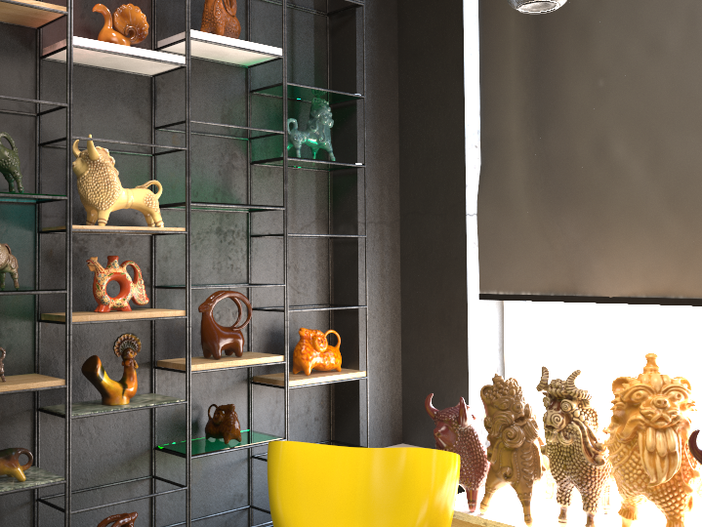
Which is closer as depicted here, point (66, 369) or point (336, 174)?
point (66, 369)

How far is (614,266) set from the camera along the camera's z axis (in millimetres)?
3519

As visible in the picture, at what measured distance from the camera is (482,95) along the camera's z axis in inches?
159

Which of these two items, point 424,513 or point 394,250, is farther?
point 394,250

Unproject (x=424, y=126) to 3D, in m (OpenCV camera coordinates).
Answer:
(0.37, -0.69, 4.29)

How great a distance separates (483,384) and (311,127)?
1481 millimetres

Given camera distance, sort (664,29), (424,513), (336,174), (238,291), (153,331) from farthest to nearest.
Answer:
1. (336,174)
2. (238,291)
3. (153,331)
4. (664,29)
5. (424,513)

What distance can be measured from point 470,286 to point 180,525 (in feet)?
5.53

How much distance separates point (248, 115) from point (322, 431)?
1.58m

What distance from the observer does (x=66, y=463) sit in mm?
3111

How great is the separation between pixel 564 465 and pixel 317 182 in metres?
1.90

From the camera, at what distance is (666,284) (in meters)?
3.38

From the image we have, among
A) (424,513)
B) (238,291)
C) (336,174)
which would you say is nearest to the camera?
(424,513)

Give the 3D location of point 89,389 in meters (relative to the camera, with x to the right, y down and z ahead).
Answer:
(-1.04, 0.50, 3.46)

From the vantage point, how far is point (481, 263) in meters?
4.04

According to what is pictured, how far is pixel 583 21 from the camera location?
3.60 meters

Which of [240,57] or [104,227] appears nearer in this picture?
[104,227]

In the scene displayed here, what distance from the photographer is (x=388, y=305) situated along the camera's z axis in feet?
14.3

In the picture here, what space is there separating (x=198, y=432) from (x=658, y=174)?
2212mm

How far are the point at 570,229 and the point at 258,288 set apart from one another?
1439mm

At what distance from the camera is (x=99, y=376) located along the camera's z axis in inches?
128

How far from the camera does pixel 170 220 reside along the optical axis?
3710mm

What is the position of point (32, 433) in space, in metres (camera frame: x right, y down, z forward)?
(-1.20, 0.64, 3.30)
